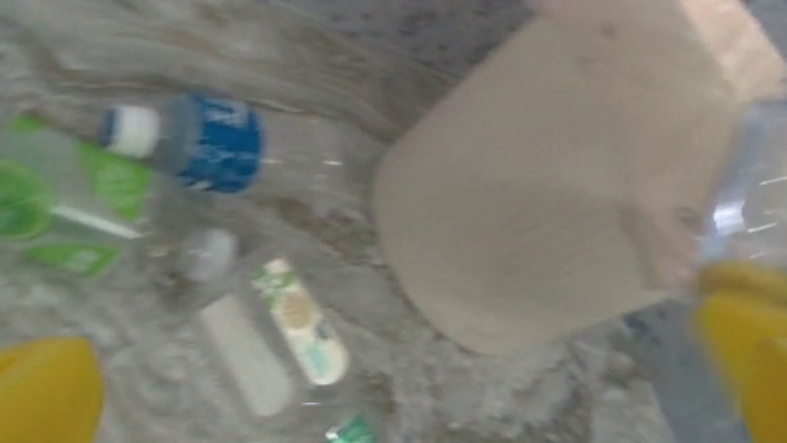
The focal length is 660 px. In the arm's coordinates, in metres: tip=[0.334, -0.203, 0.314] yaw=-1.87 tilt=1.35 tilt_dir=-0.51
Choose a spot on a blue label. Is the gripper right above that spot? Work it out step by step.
Blue label: pixel (225, 153)
Going straight down, the gripper lands: below the image
Error right in the image ≈ 0.045 m
Error up in the image ≈ 0.246 m
Image right, in the arm's axes = (cos(yaw), sin(yaw)) = (cos(-1.87), sin(-1.87)) = (-0.295, -0.956)
Image up, in the arm's axes = (-sin(yaw), cos(yaw)) = (0.956, -0.295)
Move = error right * image right + error up * image up = 0.045 * (-0.295, -0.956) + 0.246 * (0.956, -0.295) = (0.222, -0.116) m
New position = tip + move = (0.334, -0.203) + (0.222, -0.116) = (0.556, -0.319) m
Length of the move = sqrt(0.222^2 + (-0.116)^2) = 0.250 m
Lined up (within 0.02 m)? 0.250 >= 0.02, so no
